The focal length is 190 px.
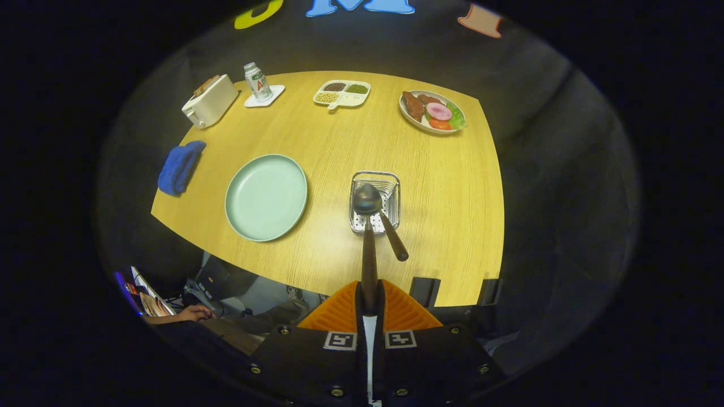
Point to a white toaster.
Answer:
[210, 100]

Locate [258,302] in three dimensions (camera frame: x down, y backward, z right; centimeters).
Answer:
(74.9, -99.7, -76.9)

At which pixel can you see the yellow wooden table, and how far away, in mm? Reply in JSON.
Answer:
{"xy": [453, 226], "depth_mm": 364}

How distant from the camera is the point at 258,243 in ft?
1.124

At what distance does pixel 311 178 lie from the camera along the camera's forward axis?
0.387m

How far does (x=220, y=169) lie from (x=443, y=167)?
0.587 metres

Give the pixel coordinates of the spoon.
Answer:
(367, 223)

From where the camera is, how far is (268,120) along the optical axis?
431mm

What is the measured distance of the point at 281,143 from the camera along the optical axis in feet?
1.342

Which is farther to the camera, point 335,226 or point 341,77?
point 341,77

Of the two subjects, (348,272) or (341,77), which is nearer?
(348,272)

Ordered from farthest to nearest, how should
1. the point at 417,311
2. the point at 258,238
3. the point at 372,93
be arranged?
1. the point at 372,93
2. the point at 258,238
3. the point at 417,311

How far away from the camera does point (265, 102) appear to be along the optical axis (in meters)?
0.445

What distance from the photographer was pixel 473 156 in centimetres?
41.6

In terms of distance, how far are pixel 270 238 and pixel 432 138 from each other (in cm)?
46.6

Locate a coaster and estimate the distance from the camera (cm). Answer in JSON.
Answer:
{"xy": [275, 92], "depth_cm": 46.0}

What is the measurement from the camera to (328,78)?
1.625ft

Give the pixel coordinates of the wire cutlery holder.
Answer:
(390, 180)

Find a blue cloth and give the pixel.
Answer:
(180, 167)

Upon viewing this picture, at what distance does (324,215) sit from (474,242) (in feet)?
1.078

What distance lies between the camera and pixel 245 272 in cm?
85.6

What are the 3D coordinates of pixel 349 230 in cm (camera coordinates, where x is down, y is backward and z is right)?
(4.5, -36.0, -3.2)

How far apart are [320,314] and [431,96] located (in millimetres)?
649
